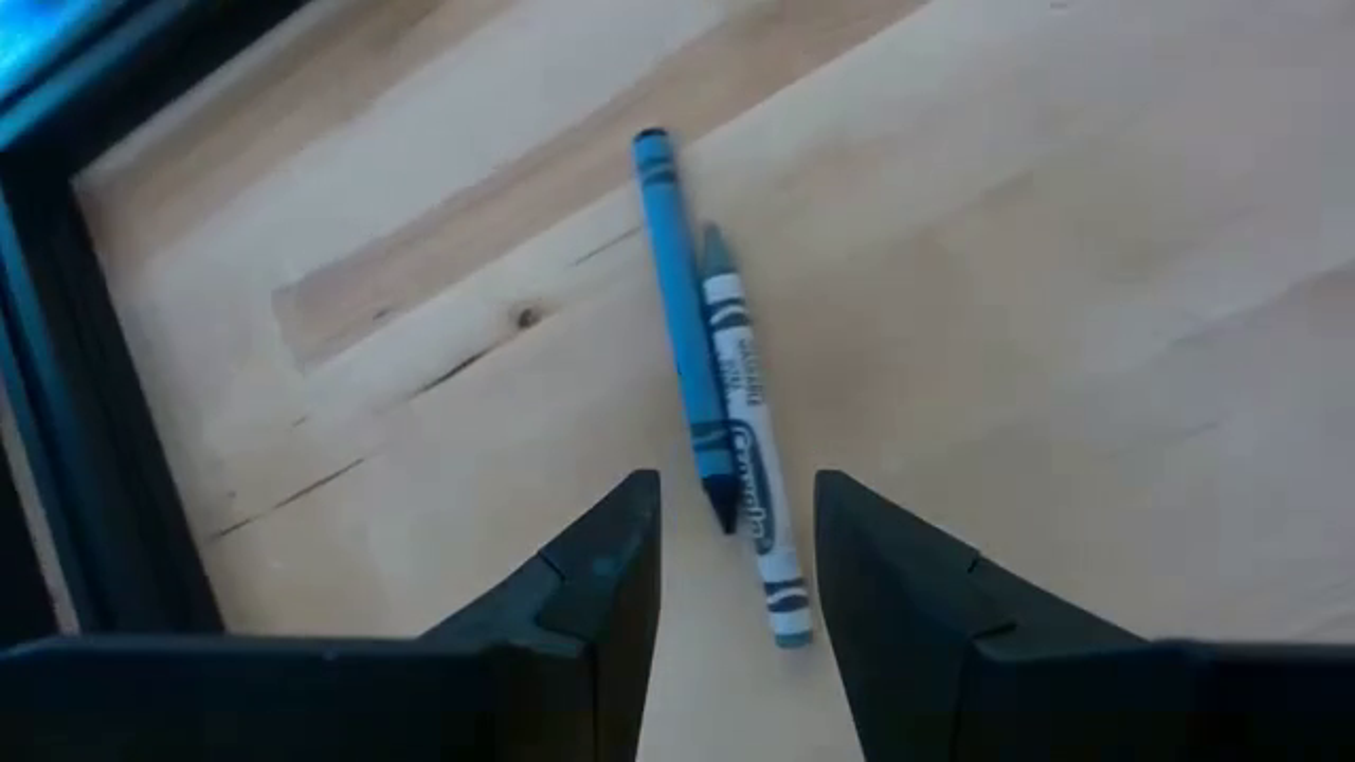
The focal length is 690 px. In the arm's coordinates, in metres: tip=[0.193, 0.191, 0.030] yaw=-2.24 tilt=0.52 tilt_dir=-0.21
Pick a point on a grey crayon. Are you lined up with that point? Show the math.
Grey crayon: pixel (746, 434)
Where the gripper would land: (773, 495)
Offset right in the picture ≈ -0.005 m
Offset up in the picture ≈ 0.013 m
Picture right, in the arm's axes = (cos(yaw), sin(yaw)) = (cos(-2.24), sin(-2.24)) = (-0.620, -0.784)
Picture up, in the arm's axes = (-sin(yaw), cos(yaw)) = (0.784, -0.620)
Move = offset right × picture right + offset up × picture up = -0.005 × (-0.620, -0.784) + 0.013 × (0.784, -0.620) = (0.013, -0.004) m
Target = tip + move = (0.193, 0.191) + (0.013, -0.004) = (0.206, 0.187) m
Length of the move = √(0.013² + (-0.004)²) = 0.014 m
Lined up (within 0.02 m)? 0.014 < 0.02, so yes
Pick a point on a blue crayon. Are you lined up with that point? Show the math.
Blue crayon: pixel (682, 297)
Where the gripper would land: (773, 495)
Offset right in the picture ≈ -0.019 m
Offset up in the picture ≈ 0.043 m
Picture right, in the arm's axes = (cos(yaw), sin(yaw)) = (cos(-2.24), sin(-2.24)) = (-0.620, -0.784)
Picture up, in the arm's axes = (-sin(yaw), cos(yaw)) = (0.784, -0.620)
Move = offset right × picture right + offset up × picture up = -0.019 × (-0.620, -0.784) + 0.043 × (0.784, -0.620) = (0.045, -0.012) m
Target = tip + move = (0.193, 0.191) + (0.045, -0.012) = (0.238, 0.179) m
Length of the move = √(0.045² + (-0.012)²) = 0.047 m
Lined up (within 0.02 m)? 0.047 ≥ 0.02, so no
